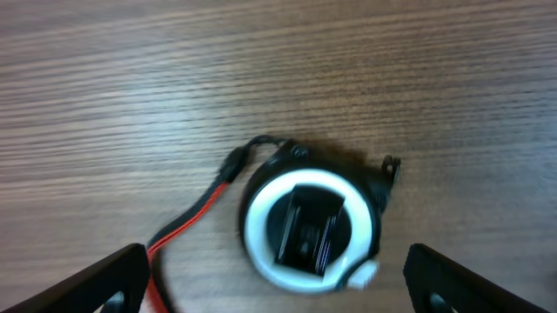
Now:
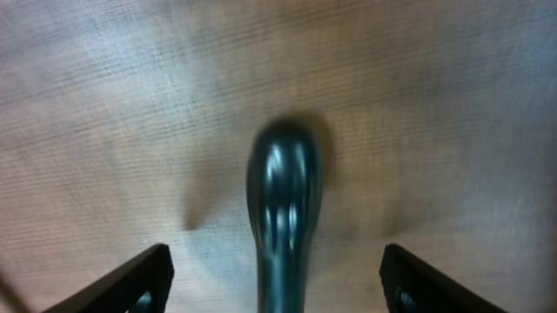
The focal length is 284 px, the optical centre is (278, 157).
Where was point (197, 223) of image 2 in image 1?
out of view
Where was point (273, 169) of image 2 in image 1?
out of view
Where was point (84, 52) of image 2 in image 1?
[232, 294]
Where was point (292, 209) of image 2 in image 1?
out of view
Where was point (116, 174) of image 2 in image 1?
out of view
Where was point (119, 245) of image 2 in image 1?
out of view
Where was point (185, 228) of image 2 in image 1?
out of view
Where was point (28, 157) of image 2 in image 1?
out of view
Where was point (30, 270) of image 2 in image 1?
out of view
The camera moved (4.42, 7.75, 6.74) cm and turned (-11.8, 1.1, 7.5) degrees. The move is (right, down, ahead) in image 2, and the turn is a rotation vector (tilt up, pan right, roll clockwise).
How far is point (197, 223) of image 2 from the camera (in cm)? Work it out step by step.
Same point in image 1: out of view, so can't triangulate
Estimated depth: about 11.1 cm
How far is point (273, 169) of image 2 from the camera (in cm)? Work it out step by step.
Same point in image 1: out of view, so can't triangulate
Estimated depth: about 8.9 cm
